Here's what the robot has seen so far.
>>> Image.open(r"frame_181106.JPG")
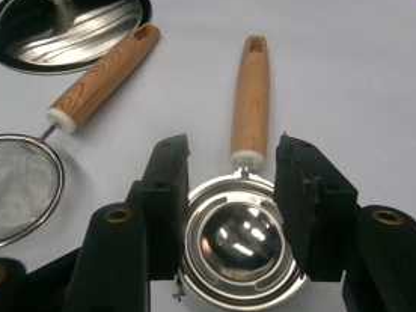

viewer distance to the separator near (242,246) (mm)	168
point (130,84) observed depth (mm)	246
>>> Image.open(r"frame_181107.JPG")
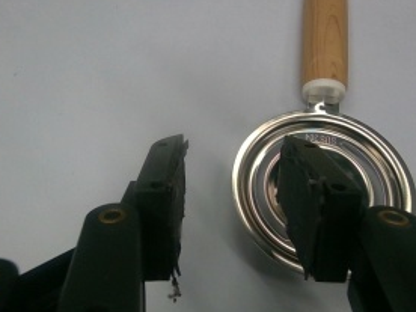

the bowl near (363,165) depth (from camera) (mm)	144
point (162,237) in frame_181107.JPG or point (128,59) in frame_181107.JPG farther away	point (128,59) in frame_181107.JPG
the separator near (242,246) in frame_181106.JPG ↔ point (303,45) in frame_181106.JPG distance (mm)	183
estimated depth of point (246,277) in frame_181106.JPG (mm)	162
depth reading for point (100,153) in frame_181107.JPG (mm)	161
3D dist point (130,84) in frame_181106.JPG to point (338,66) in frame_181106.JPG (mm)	163
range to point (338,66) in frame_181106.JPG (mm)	259
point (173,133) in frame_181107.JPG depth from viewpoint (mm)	165
